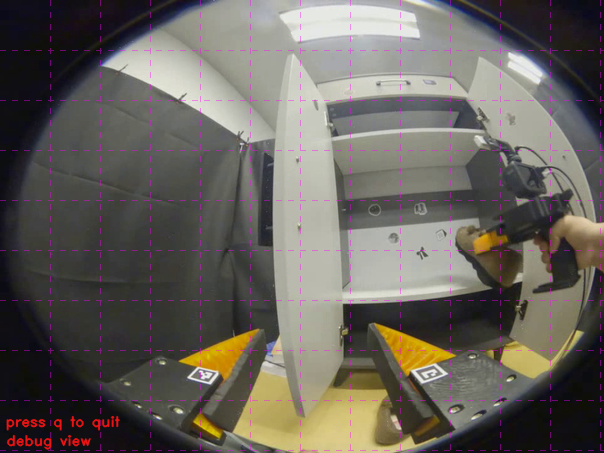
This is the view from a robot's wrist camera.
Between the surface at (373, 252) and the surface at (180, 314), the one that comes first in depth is the surface at (373, 252).
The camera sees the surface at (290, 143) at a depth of 25 cm.
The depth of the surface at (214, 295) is 97 cm.
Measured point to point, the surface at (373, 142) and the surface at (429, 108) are 29 cm apart.
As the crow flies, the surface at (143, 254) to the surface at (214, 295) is 46 cm.
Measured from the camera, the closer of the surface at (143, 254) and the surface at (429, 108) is the surface at (429, 108).
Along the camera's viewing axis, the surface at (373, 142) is 50 cm out.
